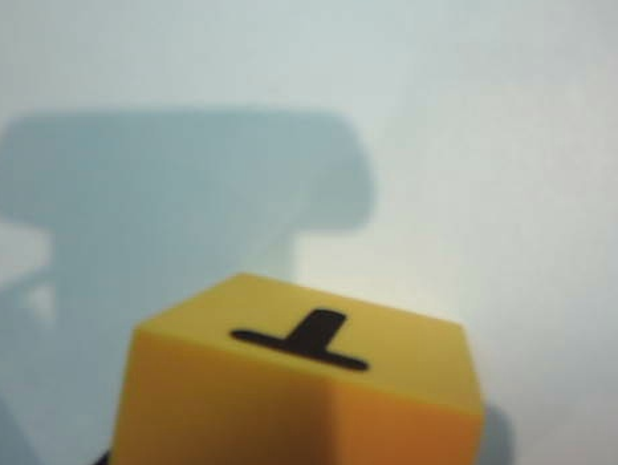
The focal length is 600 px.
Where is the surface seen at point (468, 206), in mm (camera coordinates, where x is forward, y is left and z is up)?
(122, -33, 5)

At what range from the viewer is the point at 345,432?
7.9 centimetres

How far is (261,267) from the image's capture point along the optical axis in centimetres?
13.1

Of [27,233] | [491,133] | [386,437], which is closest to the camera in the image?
[386,437]

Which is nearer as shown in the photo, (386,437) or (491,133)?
(386,437)

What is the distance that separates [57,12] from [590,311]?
0.130 m

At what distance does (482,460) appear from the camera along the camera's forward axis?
126 millimetres

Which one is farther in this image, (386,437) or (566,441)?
(566,441)

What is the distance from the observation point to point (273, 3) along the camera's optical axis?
126mm

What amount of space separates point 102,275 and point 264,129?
49 millimetres

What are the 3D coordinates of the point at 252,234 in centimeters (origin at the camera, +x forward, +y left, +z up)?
(13.1, 1.2, 0.0)

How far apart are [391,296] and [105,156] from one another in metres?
0.070

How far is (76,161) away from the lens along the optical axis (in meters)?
0.137

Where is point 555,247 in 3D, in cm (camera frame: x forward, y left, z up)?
(11.9, -5.0, -0.3)

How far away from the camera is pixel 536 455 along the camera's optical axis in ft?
0.406

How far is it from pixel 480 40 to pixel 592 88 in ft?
0.078

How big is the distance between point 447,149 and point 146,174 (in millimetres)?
65

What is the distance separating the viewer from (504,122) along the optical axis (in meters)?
0.119

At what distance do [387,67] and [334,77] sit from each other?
0.037 feet

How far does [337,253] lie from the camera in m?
0.128

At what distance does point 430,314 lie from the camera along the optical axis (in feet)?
0.411

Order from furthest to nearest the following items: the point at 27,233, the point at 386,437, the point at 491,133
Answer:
the point at 27,233 > the point at 491,133 > the point at 386,437

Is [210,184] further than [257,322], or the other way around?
[210,184]
